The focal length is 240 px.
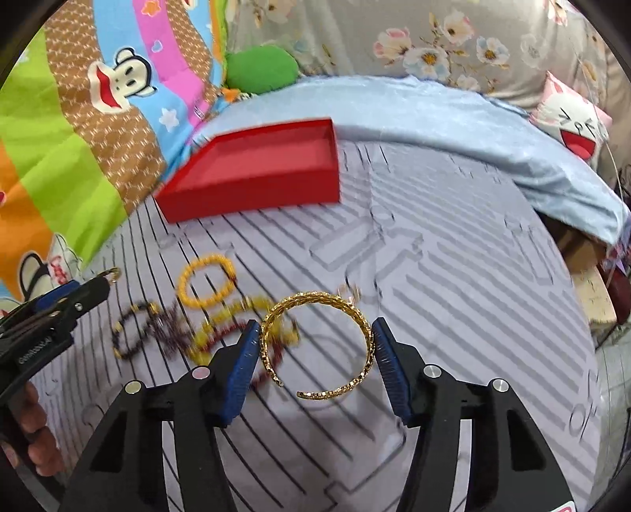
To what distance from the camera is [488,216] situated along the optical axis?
0.244m

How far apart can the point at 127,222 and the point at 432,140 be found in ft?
1.848

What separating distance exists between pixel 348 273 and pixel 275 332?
0.079 m

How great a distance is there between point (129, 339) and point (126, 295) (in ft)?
0.206

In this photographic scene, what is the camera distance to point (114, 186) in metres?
0.312

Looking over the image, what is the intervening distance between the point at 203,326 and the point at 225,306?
0.084 ft

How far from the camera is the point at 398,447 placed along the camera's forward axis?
113 millimetres

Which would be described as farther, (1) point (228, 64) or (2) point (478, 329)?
(1) point (228, 64)

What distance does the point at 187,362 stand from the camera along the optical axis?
0.165 meters

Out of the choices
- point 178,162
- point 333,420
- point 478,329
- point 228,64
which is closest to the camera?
point 333,420

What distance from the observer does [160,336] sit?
0.587 ft

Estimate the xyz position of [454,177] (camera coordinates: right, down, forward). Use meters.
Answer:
(0.208, -0.132, 0.311)

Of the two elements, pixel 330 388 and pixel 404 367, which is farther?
pixel 330 388

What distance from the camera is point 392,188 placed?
293 millimetres

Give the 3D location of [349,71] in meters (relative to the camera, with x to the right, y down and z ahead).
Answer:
(0.155, -0.925, 0.889)

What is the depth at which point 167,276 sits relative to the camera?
0.229 m

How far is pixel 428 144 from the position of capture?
1.248 feet
